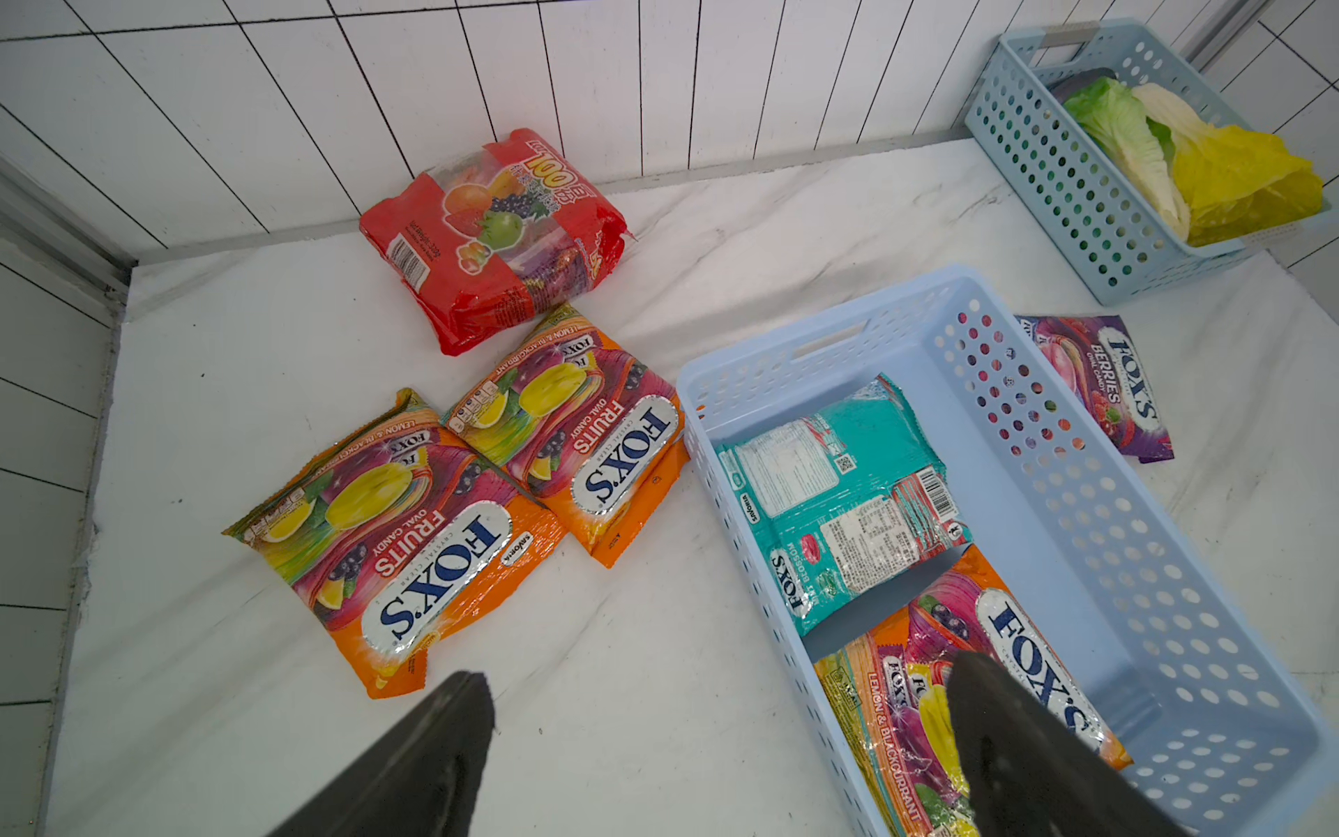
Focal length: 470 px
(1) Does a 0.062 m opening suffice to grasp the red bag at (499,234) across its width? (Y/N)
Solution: N
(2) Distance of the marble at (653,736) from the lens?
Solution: 0.290 m
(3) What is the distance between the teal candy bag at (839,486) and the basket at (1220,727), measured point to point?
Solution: 0.257 m
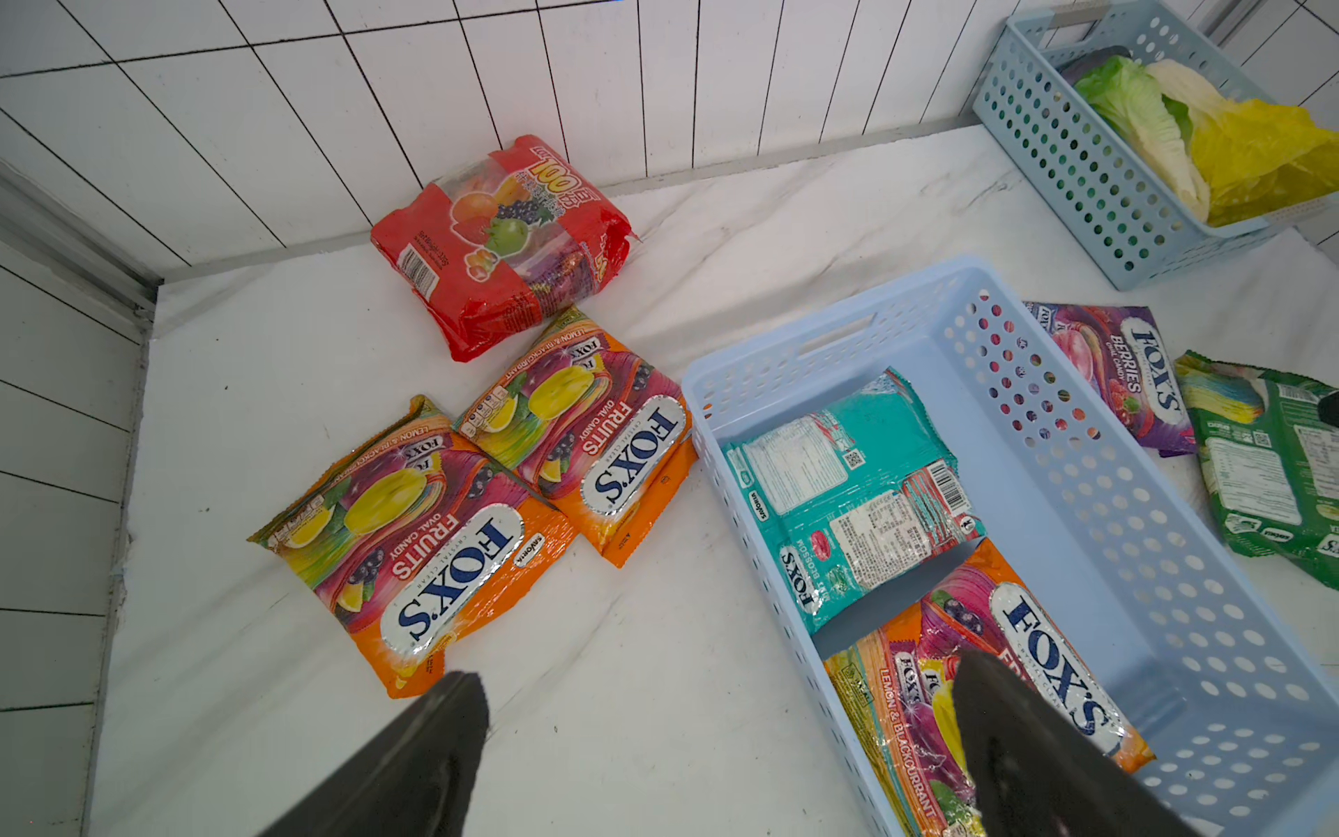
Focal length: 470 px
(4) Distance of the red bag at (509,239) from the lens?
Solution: 0.356 m
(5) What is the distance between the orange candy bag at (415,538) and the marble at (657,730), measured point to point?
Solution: 0.189 m
